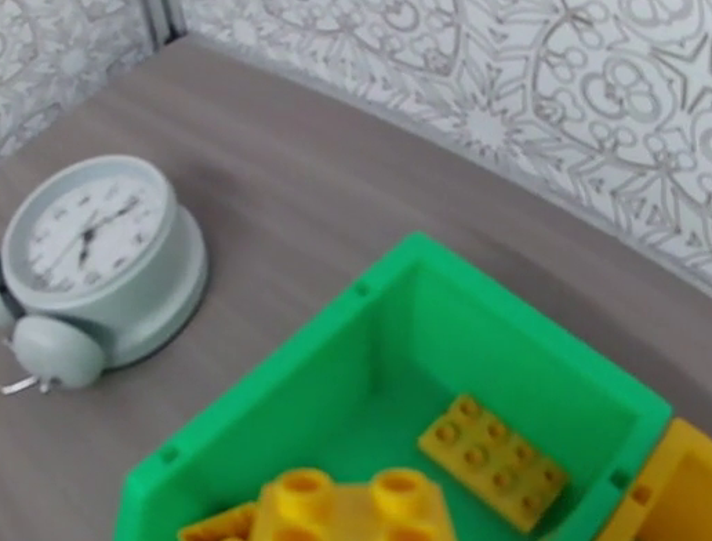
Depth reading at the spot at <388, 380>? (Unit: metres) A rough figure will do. 0.26
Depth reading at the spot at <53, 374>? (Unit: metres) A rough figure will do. 0.24
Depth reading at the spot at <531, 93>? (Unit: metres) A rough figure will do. 0.34
